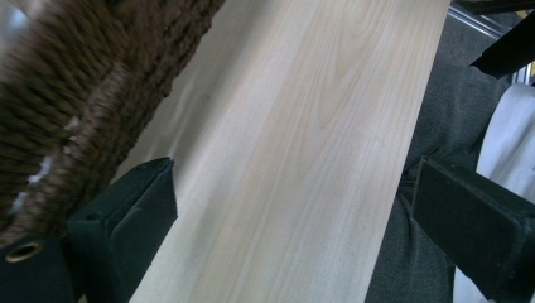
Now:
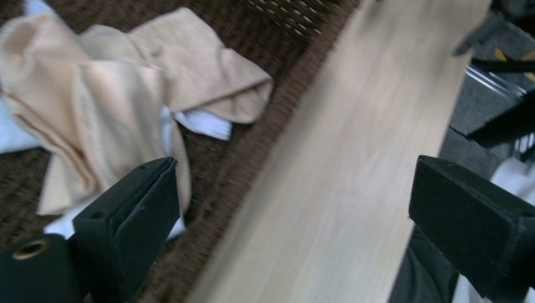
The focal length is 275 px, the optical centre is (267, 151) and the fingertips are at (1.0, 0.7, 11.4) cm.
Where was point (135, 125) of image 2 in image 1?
out of view
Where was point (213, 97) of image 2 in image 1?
out of view
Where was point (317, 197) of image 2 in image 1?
[271, 134]
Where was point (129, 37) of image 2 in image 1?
out of view
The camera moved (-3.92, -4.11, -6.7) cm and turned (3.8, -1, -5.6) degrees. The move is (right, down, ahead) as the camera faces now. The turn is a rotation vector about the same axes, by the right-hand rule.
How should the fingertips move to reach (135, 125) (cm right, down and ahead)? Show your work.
In image 1: out of view, so can't triangulate
Depth ~ 20.0 cm
Right of the camera = (x - centre x) * depth / focal length = (135 - 267) * 20.0 / 275 = -9.6 cm
Down from the camera = (y - centre y) * depth / focal length = (125 - 151) * 20.0 / 275 = -1.9 cm
From the fingertips = (right, down, depth) - fingertips = (-9.6, -1.9, 20.0) - (1.0, 0.7, 11.4) = (-10.6, -2.6, 8.6) cm
Would the fingertips close on that exact spot? no
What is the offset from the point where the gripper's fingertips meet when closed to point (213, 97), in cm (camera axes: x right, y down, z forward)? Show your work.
In image 1: out of view, so can't triangulate
Depth ~ 22.2 cm
Right of the camera = (x - centre x) * depth / focal length = (213 - 267) * 22.2 / 275 = -4.4 cm
Down from the camera = (y - centre y) * depth / focal length = (97 - 151) * 22.2 / 275 = -4.4 cm
From the fingertips = (right, down, depth) - fingertips = (-4.4, -4.4, 22.2) - (1.0, 0.7, 11.4) = (-5.4, -5.1, 10.8) cm
Would the fingertips close on that exact spot? no
